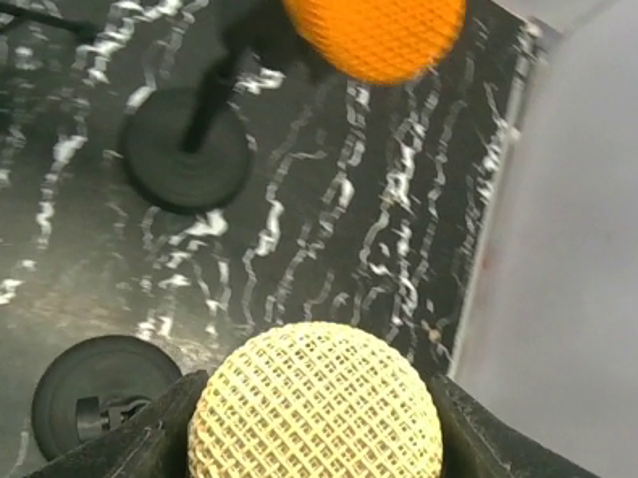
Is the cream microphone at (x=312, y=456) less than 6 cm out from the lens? no
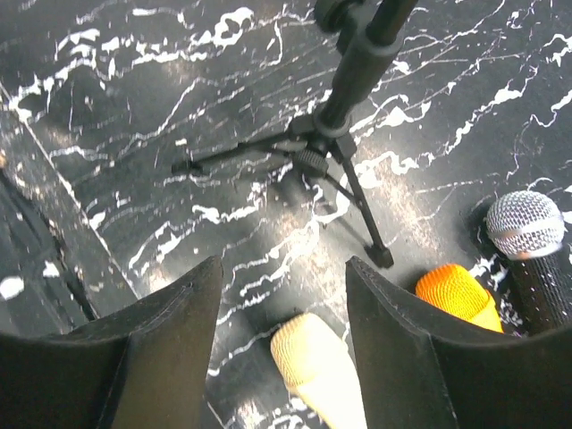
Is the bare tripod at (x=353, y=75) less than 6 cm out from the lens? no
